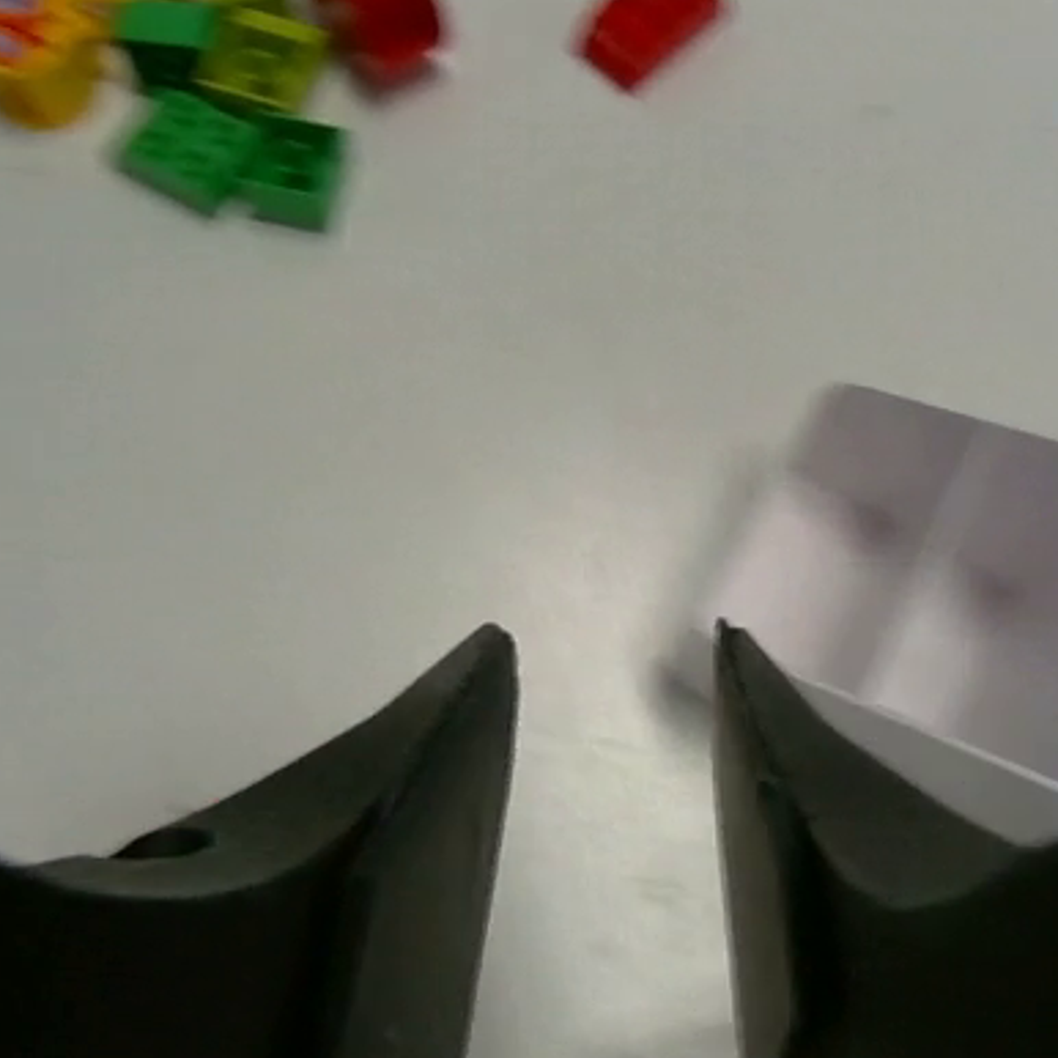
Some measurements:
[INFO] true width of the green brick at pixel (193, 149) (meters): 0.038
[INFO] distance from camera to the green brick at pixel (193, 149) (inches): 15.0
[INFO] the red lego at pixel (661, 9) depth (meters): 0.430
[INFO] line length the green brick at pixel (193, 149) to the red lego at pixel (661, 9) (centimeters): 19.0
